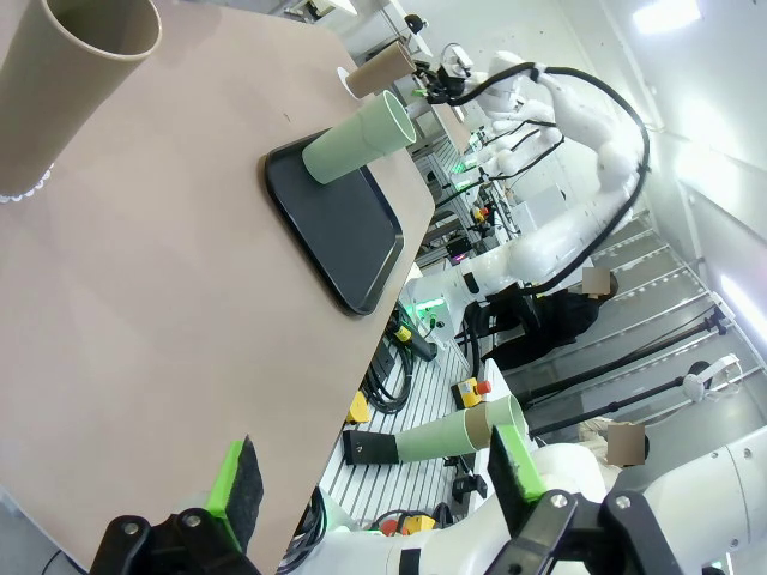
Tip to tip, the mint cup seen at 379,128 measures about 17.0 centimetres.
